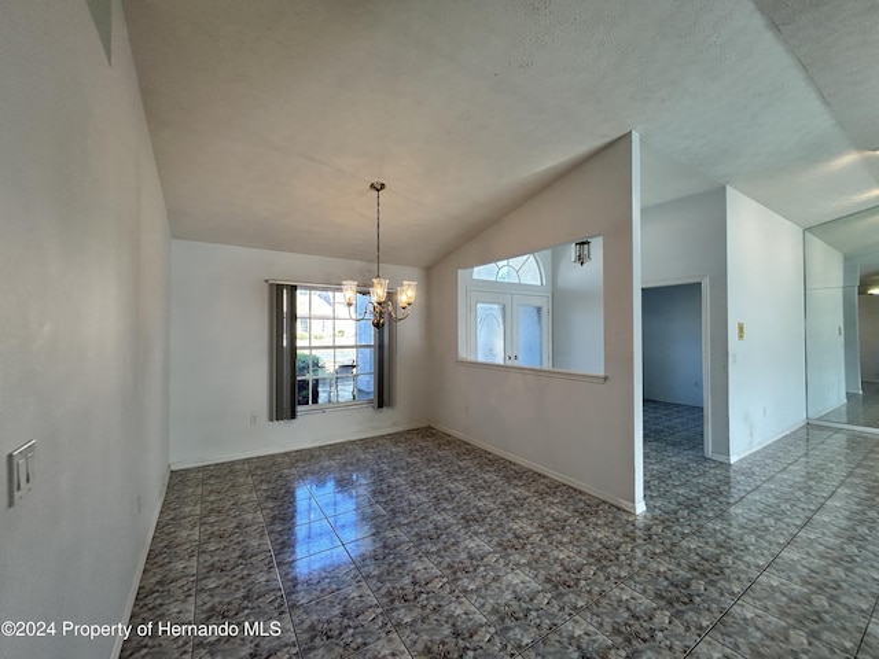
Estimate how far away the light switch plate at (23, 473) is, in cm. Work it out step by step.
Edges: (35, 440), (9, 507)
Real size ≈ 16.5 cm
Size in the image = √((35 − 9)² + (507 − 440)²) = 72 px
Focal length ≈ 360 px
Depth = focal length × real size ÷ size in the image = 360 × 16.5 ÷ 72 = 82.5 cm
